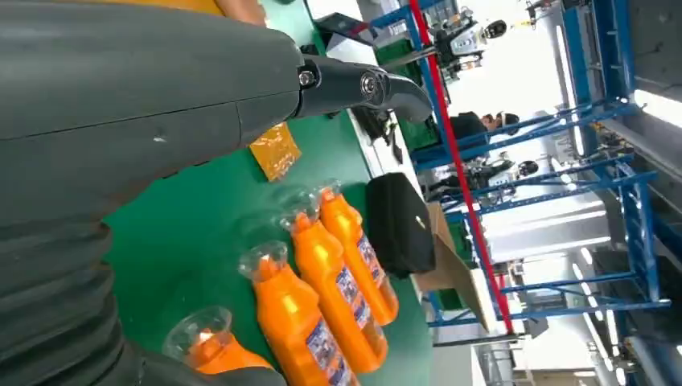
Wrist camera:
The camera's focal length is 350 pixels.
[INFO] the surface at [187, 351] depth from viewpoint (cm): 31
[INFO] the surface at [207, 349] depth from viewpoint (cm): 31
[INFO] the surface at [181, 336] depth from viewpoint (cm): 32
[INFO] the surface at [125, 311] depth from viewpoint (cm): 30
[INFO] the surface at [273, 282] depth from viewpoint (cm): 41
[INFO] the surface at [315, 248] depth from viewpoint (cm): 51
